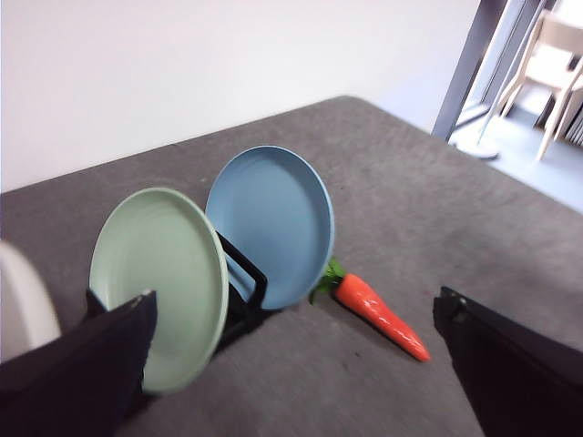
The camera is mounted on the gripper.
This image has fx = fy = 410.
Reaching the carrot at (382, 314) means the fingers travel 4.3 in to the right, 9.2 in down and 13.6 in forward.
The left-right offset of the blue plate at (274, 223) with respect to the end effector is 1.2 in to the left.
The along-axis distance from the fingertips to the green plate at (159, 278) works out to 11.5 in.
The along-axis distance from the fingertips to the blue plate at (274, 223) works out to 14.8 in.
